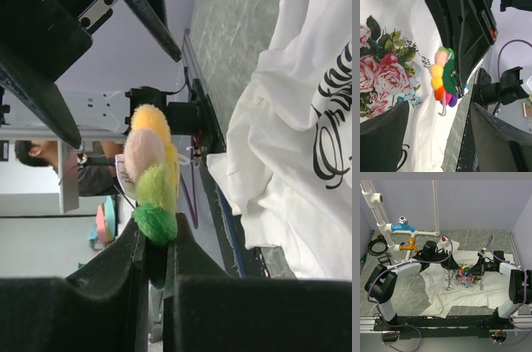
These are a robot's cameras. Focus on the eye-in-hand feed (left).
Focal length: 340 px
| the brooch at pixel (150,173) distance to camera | 10 centimetres |
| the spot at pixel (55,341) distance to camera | 3 centimetres |
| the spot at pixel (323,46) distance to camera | 26 centimetres |
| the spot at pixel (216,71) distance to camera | 58 centimetres |
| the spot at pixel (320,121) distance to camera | 28 centimetres |
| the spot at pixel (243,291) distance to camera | 3 centimetres |
